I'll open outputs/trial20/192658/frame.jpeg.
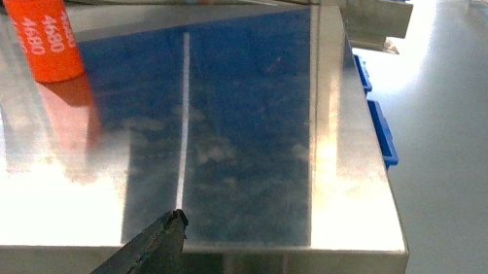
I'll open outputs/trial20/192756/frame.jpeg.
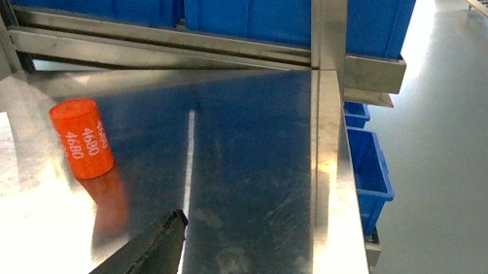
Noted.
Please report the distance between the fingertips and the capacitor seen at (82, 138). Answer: 0.416 m from the fingertips.
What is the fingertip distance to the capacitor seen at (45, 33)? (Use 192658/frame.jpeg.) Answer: 0.391 m in a straight line.
